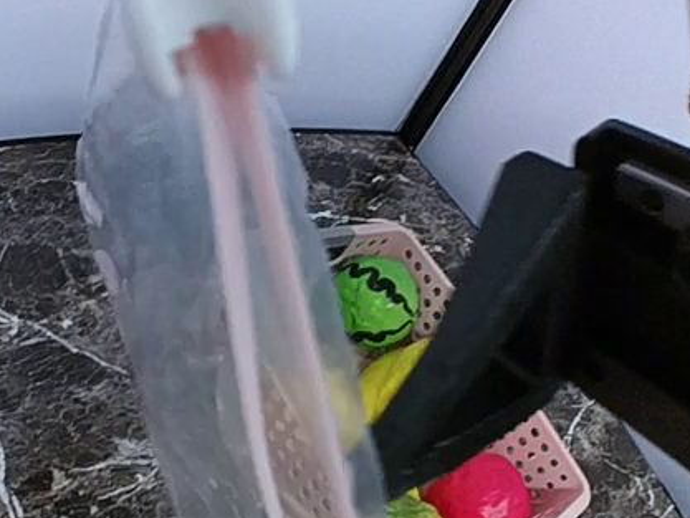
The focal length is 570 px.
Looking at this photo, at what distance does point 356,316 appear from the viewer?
1.487ft

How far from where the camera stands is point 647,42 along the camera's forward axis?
62.0cm

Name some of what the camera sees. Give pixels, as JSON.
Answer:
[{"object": "zipper", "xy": [247, 315]}]

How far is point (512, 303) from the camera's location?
0.10 meters

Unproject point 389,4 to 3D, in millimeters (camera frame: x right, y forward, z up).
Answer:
(62, 682, 327)

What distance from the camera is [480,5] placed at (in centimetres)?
76.4

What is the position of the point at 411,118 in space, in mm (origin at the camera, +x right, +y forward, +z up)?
(106, 880, 222)

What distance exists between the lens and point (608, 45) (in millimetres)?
663

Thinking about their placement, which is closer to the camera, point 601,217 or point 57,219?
point 601,217

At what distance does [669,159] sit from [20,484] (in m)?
0.36

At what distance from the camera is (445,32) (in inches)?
30.56

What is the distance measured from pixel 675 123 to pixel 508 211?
64.6 centimetres

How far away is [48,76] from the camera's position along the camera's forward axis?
1.618ft

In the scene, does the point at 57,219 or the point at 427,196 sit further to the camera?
the point at 427,196

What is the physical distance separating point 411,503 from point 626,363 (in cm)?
25.7

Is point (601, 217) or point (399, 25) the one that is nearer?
point (601, 217)

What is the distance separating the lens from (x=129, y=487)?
0.33 metres

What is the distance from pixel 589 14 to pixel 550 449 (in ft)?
1.86
